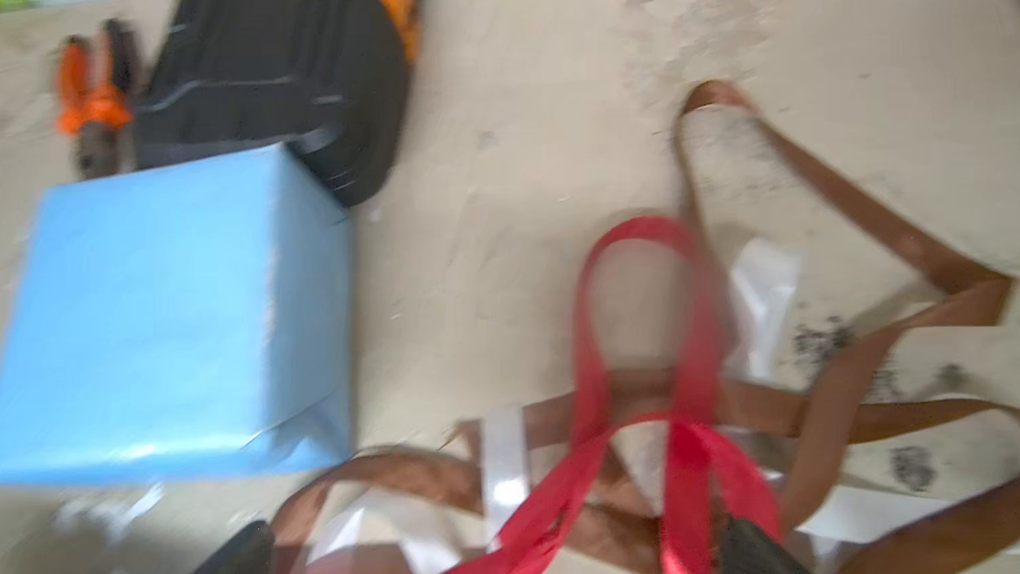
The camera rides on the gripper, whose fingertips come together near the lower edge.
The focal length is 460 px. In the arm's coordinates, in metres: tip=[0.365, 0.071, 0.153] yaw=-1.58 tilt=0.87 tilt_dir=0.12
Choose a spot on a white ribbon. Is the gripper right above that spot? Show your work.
White ribbon: pixel (506, 466)
Going straight down, the gripper lands at: (536, 516)
Gap right in the image: about -0.016 m
Gap up in the image: about 0.020 m
Image right, in the arm's axes = (cos(yaw), sin(yaw)) = (cos(-1.58), sin(-1.58)) = (-0.009, -1.000)
Image up, in the arm's axes = (-sin(yaw), cos(yaw)) = (1.000, -0.009)
Move = gap right * image right + gap up * image up = -0.016 * (-0.009, -1.000) + 0.020 * (1.000, -0.009) = (0.020, 0.016) m
New position = tip + move = (0.365, 0.071) + (0.020, 0.016) = (0.385, 0.087) m
Distance to move = sqrt(0.020^2 + 0.016^2) = 0.026 m
Lined up (within 0.02 m)? 0.026 >= 0.02, so no
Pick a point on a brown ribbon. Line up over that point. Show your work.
Brown ribbon: pixel (903, 412)
Going straight down, the gripper lands at: (536, 516)
Gap right in the image: about 0.172 m
Gap up in the image: about 0.043 m
Image right, in the arm's axes = (cos(yaw), sin(yaw)) = (cos(-1.58), sin(-1.58)) = (-0.009, -1.000)
Image up, in the arm's axes = (-sin(yaw), cos(yaw)) = (1.000, -0.009)
Move = gap right * image right + gap up * image up = 0.172 * (-0.009, -1.000) + 0.043 * (1.000, -0.009) = (0.041, -0.172) m
New position = tip + move = (0.365, 0.071) + (0.041, -0.172) = (0.406, -0.101) m
Distance to move = sqrt(0.041^2 + (-0.172)^2) = 0.177 m
Lined up to begin with (within 0.02 m)? 0.177 >= 0.02, so no
